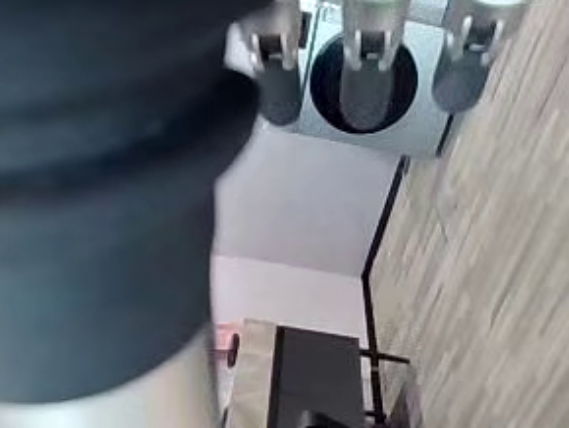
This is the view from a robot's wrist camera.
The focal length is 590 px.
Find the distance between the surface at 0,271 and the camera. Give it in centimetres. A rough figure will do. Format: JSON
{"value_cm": 5}
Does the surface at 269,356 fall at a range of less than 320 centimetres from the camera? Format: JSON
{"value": true}
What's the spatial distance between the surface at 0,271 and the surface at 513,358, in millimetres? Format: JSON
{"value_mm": 1707}
